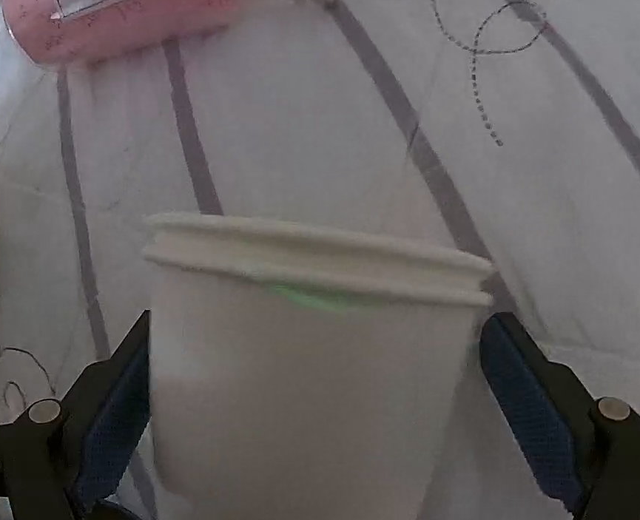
**How far away from the viewer does pixel (110, 519) sit, in millimeters? A rough figure will do. Number only.**
122

**How far is the white paper cup near (299, 402) away from pixel (178, 262), in millimeters? A rough figure will do. Number only.**
32

**Depth of the white paper cup near (299, 402) from the viewer, in millimeters? A rough figure will do. Number only.**
78

**Depth estimate for the round striped table near (483, 105), please. (Unit: millimeters) A rough figure will do. Number only.**
128

**What is the distance between the camera and pixel (370, 214), in millimeters? A rough figure will do. Number only.**
132

**What's the distance to pixel (263, 393) from the camera position, in millimeters? A rough figure will do. Number only.**
78

**Determine whether pixel (433, 108) is positioned at a distance of less than 80 mm from the camera.**
No

**How far does pixel (356, 46) lie from the point of view of this shot, in millimeters? A rough figure will do. Number only.**
145

